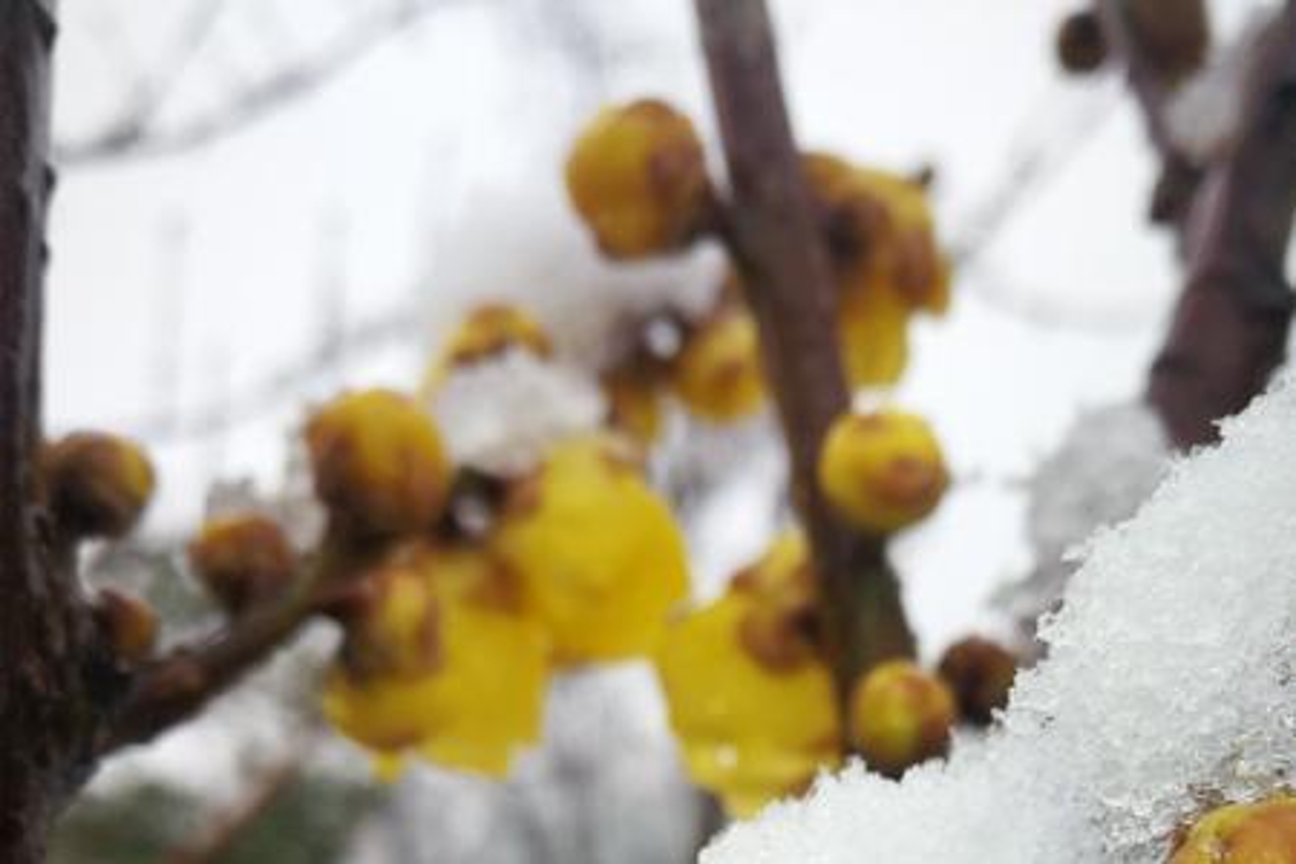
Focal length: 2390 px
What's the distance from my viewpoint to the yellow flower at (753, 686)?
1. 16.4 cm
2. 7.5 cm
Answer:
1
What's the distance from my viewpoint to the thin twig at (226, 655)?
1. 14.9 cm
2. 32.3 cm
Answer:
1
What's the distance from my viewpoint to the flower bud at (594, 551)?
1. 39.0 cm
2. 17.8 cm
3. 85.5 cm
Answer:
2
